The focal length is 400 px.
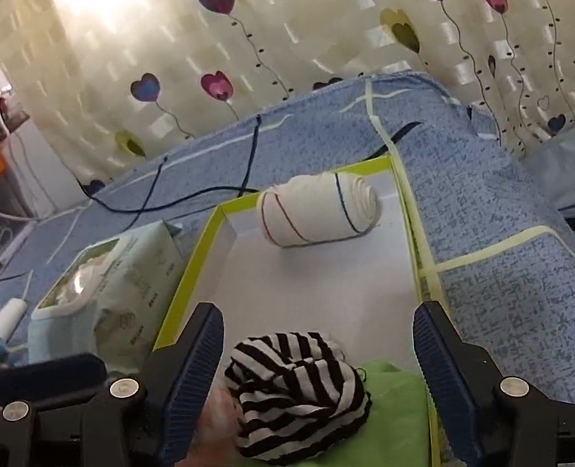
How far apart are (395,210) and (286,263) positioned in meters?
0.088

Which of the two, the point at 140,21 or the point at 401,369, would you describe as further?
the point at 140,21

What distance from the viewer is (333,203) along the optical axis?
253 millimetres

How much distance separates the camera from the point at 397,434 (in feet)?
0.483

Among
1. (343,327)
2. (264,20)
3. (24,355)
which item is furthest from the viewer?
(264,20)

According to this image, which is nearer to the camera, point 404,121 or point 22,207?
point 404,121

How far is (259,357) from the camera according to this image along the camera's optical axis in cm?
17.9

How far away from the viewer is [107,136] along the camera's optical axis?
2.008 ft

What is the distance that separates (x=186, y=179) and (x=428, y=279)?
0.379m

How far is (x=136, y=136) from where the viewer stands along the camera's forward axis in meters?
0.610

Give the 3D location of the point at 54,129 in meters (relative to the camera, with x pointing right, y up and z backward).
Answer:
(-0.411, 0.173, -0.586)

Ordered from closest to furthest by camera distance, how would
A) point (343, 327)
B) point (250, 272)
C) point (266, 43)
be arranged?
point (343, 327)
point (250, 272)
point (266, 43)

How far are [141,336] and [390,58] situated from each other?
48.8 cm

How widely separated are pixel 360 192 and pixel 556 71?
490mm

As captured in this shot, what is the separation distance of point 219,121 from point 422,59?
1.049 feet

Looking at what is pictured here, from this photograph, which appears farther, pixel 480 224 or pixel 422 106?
pixel 422 106

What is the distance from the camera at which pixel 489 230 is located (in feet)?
0.730

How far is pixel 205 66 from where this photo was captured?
54.2 cm

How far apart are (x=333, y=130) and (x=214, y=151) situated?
0.629ft

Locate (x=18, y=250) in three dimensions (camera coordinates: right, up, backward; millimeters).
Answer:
(-506, -40, -613)

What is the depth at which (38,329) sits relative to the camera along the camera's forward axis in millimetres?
234

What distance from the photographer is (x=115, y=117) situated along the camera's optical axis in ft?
1.923

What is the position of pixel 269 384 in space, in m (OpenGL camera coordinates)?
(-0.008, -0.066, -0.164)
